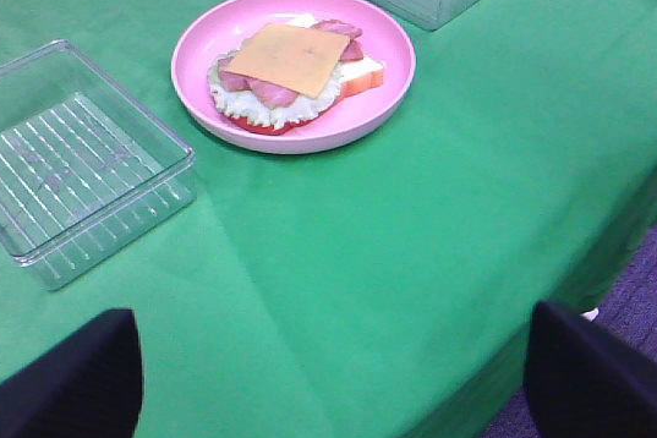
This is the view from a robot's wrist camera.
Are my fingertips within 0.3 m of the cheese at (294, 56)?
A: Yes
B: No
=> B
